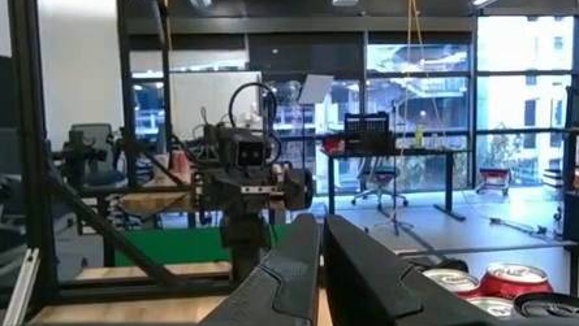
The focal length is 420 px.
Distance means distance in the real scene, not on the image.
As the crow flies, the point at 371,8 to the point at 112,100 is 2.76 meters.
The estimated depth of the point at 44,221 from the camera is 0.75 meters.
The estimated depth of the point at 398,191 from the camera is 4.61 meters.
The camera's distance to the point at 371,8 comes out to 4.48 meters.
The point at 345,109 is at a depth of 4.49 meters.
